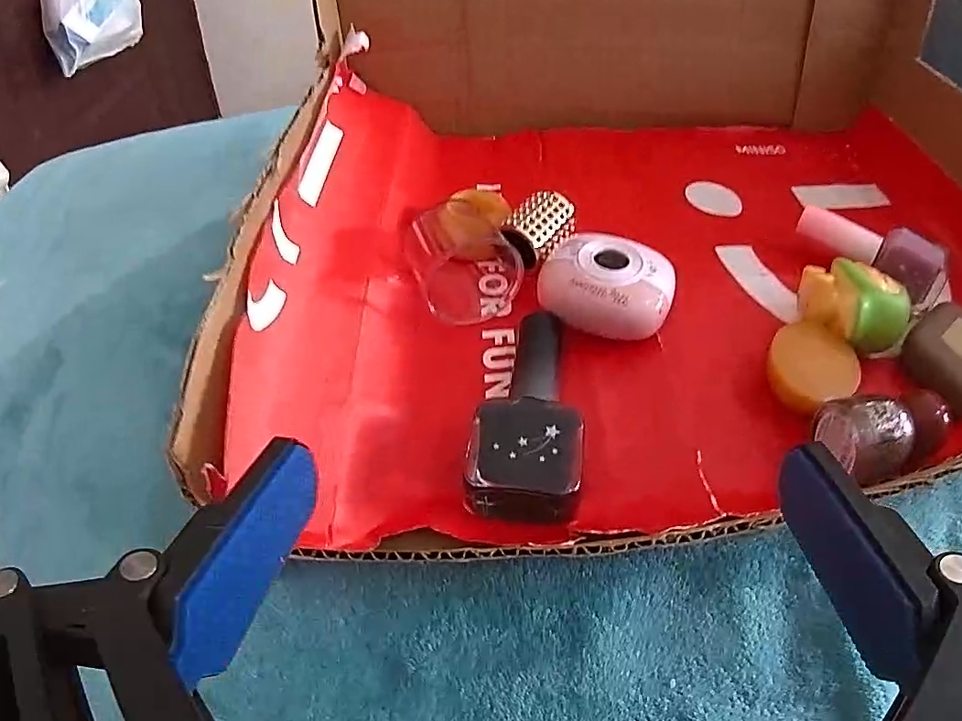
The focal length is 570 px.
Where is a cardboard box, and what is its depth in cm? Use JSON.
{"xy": [501, 20], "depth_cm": 29.1}
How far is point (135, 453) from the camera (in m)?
0.173
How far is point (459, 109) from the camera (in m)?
0.324
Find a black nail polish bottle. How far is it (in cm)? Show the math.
Location: (526, 446)
Endpoints: (476, 411), (582, 420)
Size in pixels = sqrt((582 - 476)^2 + (420 - 411)^2) = 106 px
Actual size: about 3.2 cm
Depth = focal length * actual size / size in pixels = 570 * 3.2 / 106 = 17.2 cm
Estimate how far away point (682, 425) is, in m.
0.189
